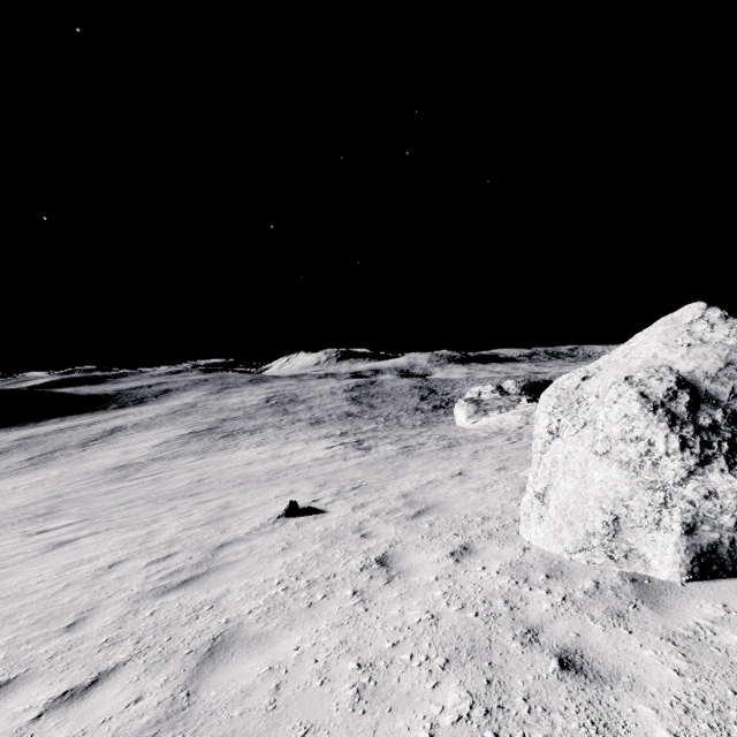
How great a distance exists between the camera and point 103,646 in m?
4.08

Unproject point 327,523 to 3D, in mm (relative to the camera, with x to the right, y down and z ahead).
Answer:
(-846, 3205, 7625)

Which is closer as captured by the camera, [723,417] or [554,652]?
[554,652]

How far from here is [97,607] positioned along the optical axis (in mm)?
5305

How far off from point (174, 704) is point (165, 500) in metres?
13.7

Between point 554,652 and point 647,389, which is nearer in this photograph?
point 554,652

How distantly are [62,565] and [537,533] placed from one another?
374 inches

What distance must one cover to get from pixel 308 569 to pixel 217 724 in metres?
2.72

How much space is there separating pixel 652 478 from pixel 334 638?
3417 mm

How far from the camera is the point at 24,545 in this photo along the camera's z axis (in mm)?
10602

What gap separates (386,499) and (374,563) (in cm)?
400

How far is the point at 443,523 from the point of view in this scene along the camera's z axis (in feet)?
20.2

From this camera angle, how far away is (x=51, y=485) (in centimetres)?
3198

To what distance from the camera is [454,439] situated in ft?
74.4

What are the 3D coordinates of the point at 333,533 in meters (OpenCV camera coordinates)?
(-0.65, 3.06, 6.83)

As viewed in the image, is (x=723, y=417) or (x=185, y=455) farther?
(x=185, y=455)

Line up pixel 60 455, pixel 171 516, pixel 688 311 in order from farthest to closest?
pixel 60 455 > pixel 171 516 > pixel 688 311

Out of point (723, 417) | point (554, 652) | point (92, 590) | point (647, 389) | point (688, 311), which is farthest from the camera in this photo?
point (92, 590)

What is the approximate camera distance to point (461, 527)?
5762 millimetres

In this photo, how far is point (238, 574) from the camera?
5.60 m

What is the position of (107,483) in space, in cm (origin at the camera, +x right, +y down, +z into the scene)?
(-1817, 798, 2567)

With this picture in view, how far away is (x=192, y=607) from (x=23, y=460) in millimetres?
65116

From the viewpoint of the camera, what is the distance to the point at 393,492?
31.4 ft
